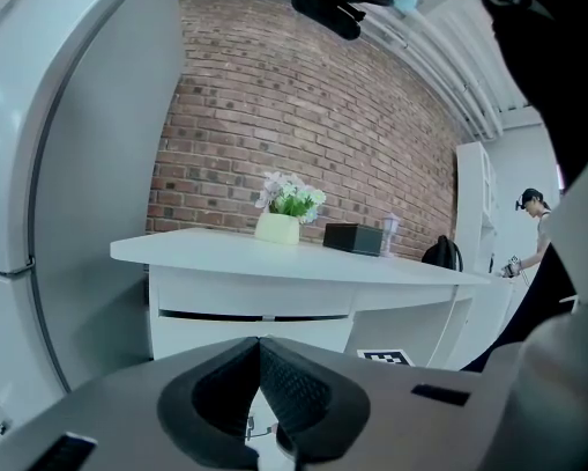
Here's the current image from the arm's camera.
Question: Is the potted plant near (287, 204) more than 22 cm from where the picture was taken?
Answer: Yes

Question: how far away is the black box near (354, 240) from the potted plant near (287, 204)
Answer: ~26.6 cm

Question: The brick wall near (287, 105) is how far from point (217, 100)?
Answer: ~33.2 cm

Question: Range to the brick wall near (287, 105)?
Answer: ~78.6 cm

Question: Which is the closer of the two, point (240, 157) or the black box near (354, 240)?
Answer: The black box near (354, 240)

